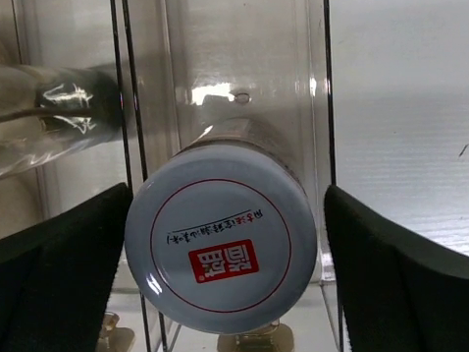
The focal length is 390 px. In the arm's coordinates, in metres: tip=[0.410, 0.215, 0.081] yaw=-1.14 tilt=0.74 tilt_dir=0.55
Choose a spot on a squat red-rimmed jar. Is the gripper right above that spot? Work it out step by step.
Squat red-rimmed jar: at (222, 246)
Spot straight below the gripper: (226, 193)
Offset right in the picture ≈ 0.006 m
Offset up in the picture ≈ -0.003 m
Picture right, in the arm's axes = (cos(yaw), sin(yaw)) = (cos(-1.14), sin(-1.14)) = (0.418, -0.909)
Picture up, in the arm's axes = (-sin(yaw), cos(yaw)) = (0.909, 0.418)
Move = offset right × picture right + offset up × picture up = 0.006 × (0.418, -0.909) + (-0.003) × (0.909, 0.418) = (0.000, -0.007) m
Target = tip + move = (0.410, 0.215) + (0.000, -0.007) = (0.410, 0.208) m
Distance to move = √(0.000² + (-0.007)²) = 0.007 m
Lined up (within 0.02 m)? 0.007 < 0.02, so yes
